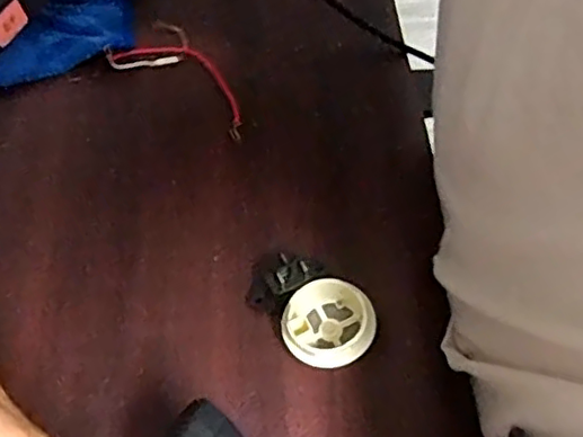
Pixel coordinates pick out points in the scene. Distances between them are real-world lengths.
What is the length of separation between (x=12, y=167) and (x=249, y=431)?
0.769 ft

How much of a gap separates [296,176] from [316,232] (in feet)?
0.148

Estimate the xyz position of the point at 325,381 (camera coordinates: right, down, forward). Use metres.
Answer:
(0.018, 0.085, 0.357)

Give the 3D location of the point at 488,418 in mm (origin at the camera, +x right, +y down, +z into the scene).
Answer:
(87, 88, 303)

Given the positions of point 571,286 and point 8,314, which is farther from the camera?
point 8,314

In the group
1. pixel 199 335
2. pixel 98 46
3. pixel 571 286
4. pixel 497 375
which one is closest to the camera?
pixel 571 286

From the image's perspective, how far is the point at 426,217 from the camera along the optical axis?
39.8cm

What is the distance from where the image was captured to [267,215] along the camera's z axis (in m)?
0.417

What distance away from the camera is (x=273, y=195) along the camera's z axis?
425mm

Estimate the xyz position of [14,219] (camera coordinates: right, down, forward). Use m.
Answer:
(-0.173, 0.000, 0.419)

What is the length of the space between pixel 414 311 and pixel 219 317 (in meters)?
0.107

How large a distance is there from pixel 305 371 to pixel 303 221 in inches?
3.70

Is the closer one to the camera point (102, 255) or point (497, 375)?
point (497, 375)

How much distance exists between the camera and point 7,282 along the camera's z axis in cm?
39.5

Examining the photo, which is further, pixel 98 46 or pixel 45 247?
pixel 98 46

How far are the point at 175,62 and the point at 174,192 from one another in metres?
0.106

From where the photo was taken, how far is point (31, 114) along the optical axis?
0.459 m

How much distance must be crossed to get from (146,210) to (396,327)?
0.558ft

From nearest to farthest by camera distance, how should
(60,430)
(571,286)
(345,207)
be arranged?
(571,286)
(60,430)
(345,207)

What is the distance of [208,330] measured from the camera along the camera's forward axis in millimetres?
377

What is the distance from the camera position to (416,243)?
0.389 meters

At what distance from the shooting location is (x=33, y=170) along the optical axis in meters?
0.439

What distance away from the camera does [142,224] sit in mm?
419
